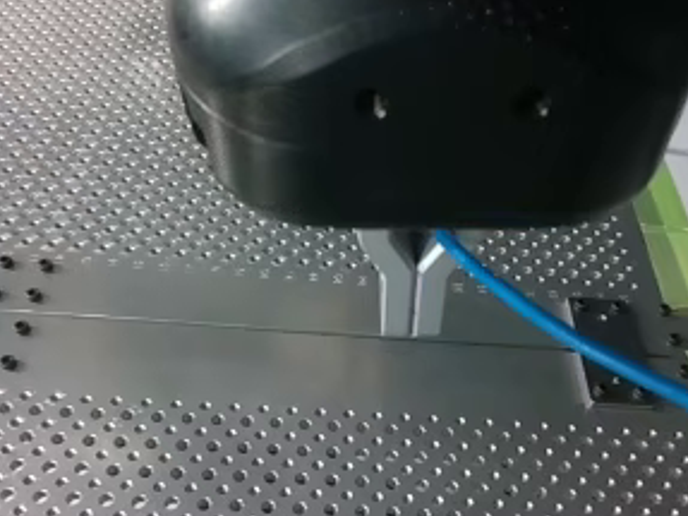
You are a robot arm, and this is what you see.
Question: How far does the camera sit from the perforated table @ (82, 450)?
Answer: Estimated at 473 millimetres.

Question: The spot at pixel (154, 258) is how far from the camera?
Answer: Depth: 588 millimetres.

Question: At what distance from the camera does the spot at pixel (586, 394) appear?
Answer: It's roughly 535 millimetres from the lens.

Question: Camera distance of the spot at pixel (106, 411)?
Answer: About 493 millimetres.

